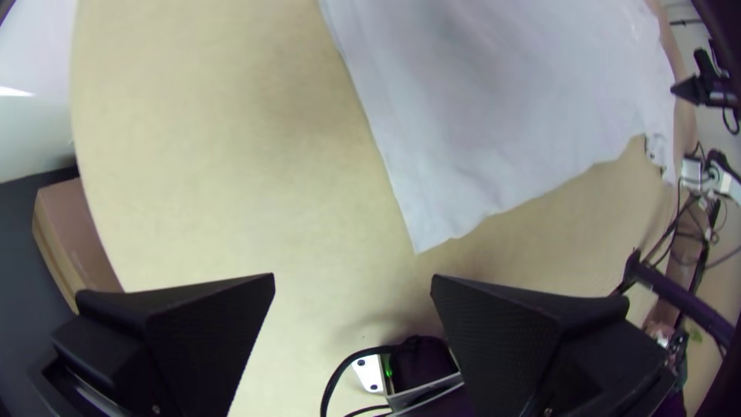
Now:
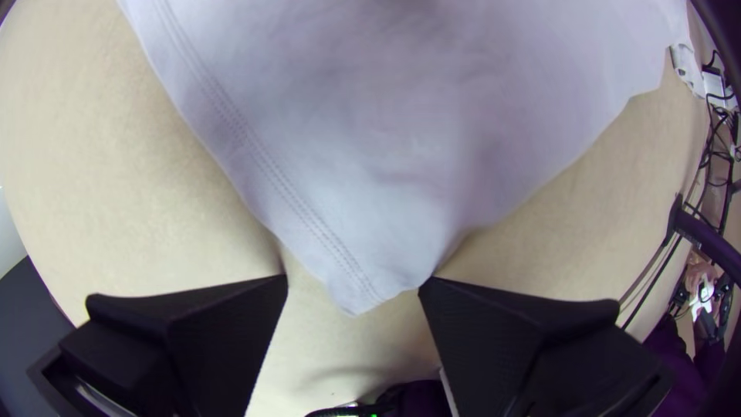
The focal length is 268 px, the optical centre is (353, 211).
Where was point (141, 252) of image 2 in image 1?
[274, 175]
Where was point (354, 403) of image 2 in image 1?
[376, 352]
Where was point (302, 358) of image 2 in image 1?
[362, 290]
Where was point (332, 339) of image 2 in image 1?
[391, 274]
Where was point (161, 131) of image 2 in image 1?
[339, 102]
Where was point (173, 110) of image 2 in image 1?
[353, 94]
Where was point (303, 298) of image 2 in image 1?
[388, 235]
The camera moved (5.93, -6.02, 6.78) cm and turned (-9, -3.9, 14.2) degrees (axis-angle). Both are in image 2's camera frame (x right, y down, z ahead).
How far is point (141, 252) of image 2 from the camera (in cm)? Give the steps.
In image 1: (274, 175)
Lens distortion: too large to triangulate
Depth by eye ≈ 10.4 cm
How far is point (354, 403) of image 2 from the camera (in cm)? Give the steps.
In image 1: (376, 352)
Lens distortion: too large to triangulate
Depth by eye ≈ 15.8 cm
